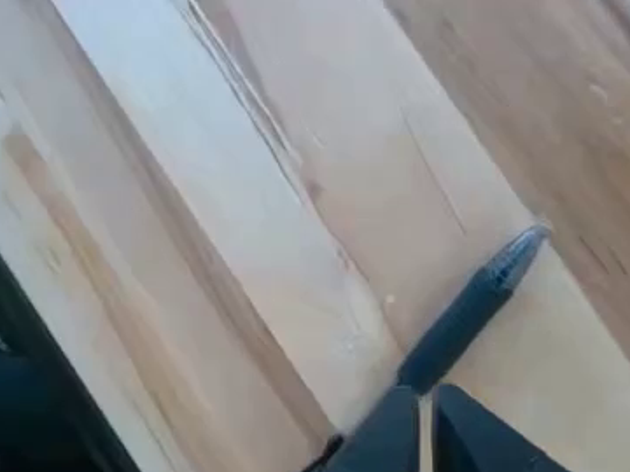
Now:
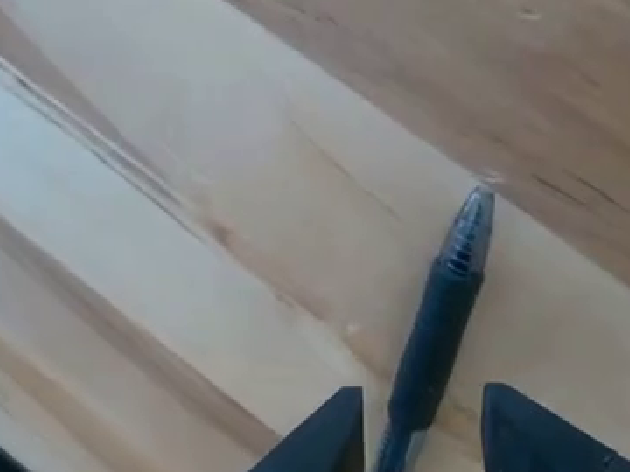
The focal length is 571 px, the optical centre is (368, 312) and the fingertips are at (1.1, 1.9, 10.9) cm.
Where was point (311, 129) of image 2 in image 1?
[422, 142]
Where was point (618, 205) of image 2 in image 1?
[628, 277]
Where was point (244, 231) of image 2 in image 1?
[333, 193]
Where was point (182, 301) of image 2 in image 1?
[255, 230]
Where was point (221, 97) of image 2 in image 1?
[360, 88]
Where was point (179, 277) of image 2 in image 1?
[261, 209]
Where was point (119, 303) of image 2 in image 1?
[198, 213]
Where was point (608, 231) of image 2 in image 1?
[614, 292]
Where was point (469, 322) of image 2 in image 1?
[487, 325]
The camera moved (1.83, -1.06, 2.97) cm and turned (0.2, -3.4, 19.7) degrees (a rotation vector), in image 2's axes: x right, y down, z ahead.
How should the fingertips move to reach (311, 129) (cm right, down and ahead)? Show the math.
In image 1: (422, 142)
Lens distortion: small
With the camera's turn undone = (422, 142) rotated by (-0.2, 3.4, -19.7) degrees = (395, 129)
Parallax in x = 395 − 311 = 84 px
Pixels from centre = 395 − 368 = 27 px
Depth = (focal length × move right − pixels from centre × move ahead) ÷ parallax = (571 × 1.83 − 27 × 2.97) ÷ 84 = (1044.93 − 80.19) ÷ 84 = 964.74 ÷ 84 = 11.5 cm
Right of the camera = (x − centre x) × depth ÷ focal length = (311 − 368) × 11.5 ÷ 571 = -1.1 cm
Down from the camera = (y − centre y) × depth ÷ focal length = (129 − 312) × 11.5 ÷ 571 = -3.7 cm
From the fingertips = (right, down, depth) − fingertips = (-1.1, -3.7, 11.5) − (1.1, 1.9, 10.9) = (-2.2, -5.6, 0.6) cm
Between the fingers? no
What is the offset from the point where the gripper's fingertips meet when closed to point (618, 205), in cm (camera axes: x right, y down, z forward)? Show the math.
In image 1: (628, 277)
Lens distortion: small
With the camera's turn undone = (628, 277) rotated by (-0.2, 3.4, -19.7) degrees = (642, 184)
Parallax in x = 642 − 618 = 24 px
Pixels from centre = 642 − 368 = 274 px
Depth = (focal length × move right − pixels from centre × move ahead) ÷ parallax = (571 × 1.83 − 274 × 2.97) ÷ 24 = (1044.93 − 813.78) ÷ 24 = 231.15 ÷ 24 = 9.6 cm
Right of the camera = (x − centre x) × depth ÷ focal length = (618 − 368) × 9.6 ÷ 571 = 4.2 cm
Down from the camera = (y − centre y) × depth ÷ focal length = (205 − 312) × 9.6 ÷ 571 = -1.8 cm
From the fingertips = (right, down, depth) − fingertips = (4.2, -1.8, 9.6) − (1.1, 1.9, 10.9) = (3.1, -3.7, -1.3) cm
Between the fingers? no
